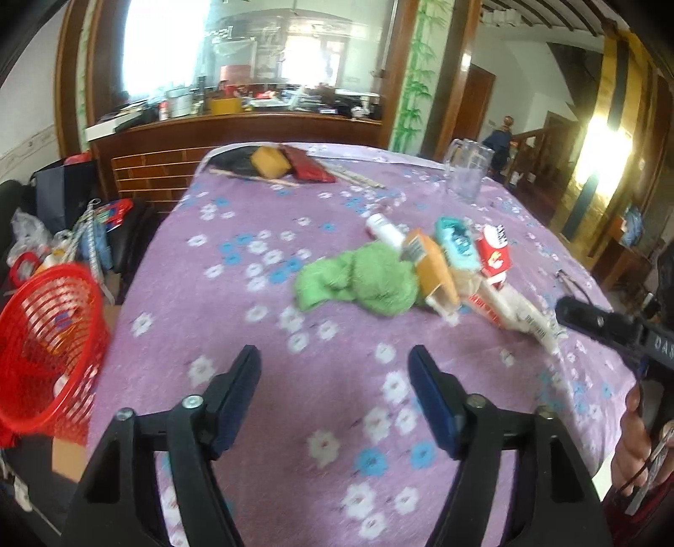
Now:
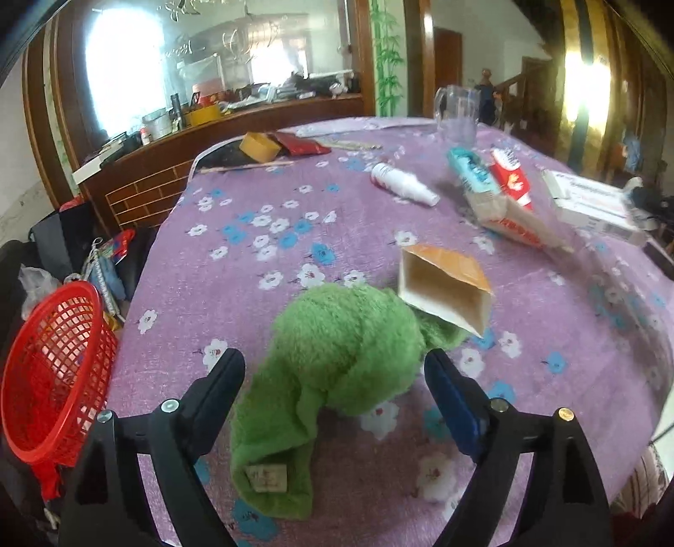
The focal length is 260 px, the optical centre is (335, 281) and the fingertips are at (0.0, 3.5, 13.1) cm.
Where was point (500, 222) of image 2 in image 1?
[470, 298]
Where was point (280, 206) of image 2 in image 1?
[277, 235]
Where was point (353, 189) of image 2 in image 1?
[347, 234]
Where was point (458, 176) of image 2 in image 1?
[440, 245]
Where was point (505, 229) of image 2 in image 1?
[473, 304]
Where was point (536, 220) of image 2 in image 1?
[503, 302]
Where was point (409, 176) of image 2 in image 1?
[400, 231]
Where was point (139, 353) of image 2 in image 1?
[132, 353]
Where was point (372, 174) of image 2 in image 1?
[366, 224]
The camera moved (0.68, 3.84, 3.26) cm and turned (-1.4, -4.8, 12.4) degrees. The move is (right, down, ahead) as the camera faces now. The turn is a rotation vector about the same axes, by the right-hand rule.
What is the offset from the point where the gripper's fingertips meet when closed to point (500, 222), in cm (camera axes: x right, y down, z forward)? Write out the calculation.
Same point in image 1: (470, 298)
Lens distortion: too large to triangulate
Depth by eye ≈ 22.8 cm
Right of the camera ≈ 17.5 cm
Down from the camera ≈ -6.1 cm
Offset = (right, down, depth) − fingertips = (17.5, -6.1, 22.8) − (0.0, 3.5, 13.1) = (17.5, -9.6, 9.7) cm
Between the fingers? no
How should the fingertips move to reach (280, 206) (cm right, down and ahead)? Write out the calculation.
Same point in image 1: (277, 235)
Lens distortion: too large to triangulate
Depth by eye ≈ 30.6 cm
Right of the camera ≈ -6.7 cm
Down from the camera ≈ -9.2 cm
Offset = (right, down, depth) − fingertips = (-6.7, -9.2, 30.6) − (0.0, 3.5, 13.1) = (-6.7, -12.7, 17.5) cm
Between the fingers? no
